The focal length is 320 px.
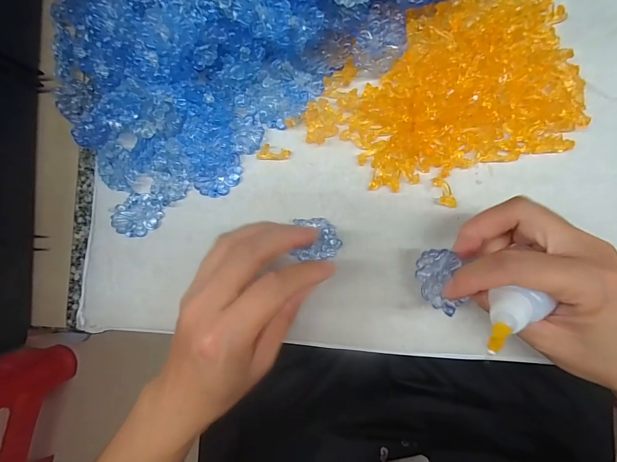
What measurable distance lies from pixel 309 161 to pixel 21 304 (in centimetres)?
23.6

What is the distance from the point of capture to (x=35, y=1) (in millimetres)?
252

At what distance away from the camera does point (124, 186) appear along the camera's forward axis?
0.24 m

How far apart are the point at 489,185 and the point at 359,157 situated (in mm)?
89

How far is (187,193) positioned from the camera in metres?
0.24

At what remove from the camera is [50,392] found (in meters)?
0.96

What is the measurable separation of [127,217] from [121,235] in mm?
14

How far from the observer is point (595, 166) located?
208 mm

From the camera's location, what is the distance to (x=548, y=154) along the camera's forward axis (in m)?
0.21

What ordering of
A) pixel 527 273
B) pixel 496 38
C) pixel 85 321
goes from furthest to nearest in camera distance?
pixel 85 321, pixel 496 38, pixel 527 273

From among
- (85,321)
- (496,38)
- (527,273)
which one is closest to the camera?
(527,273)

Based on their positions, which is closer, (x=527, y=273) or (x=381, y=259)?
(x=527, y=273)

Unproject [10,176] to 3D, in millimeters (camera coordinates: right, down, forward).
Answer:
(-211, -38, 225)

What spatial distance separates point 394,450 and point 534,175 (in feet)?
0.72

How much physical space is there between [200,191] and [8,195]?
13.0 centimetres

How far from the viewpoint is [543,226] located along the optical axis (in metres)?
0.16

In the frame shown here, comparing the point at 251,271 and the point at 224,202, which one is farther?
the point at 224,202

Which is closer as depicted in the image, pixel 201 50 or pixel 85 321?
pixel 201 50

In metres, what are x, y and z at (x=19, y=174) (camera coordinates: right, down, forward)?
(-0.212, -0.042, 0.233)

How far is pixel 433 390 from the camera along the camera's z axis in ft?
1.00

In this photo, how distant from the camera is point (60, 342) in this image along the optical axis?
1000mm

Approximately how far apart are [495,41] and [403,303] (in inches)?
7.06

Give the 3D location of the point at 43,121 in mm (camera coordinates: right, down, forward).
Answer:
(-213, -88, 255)
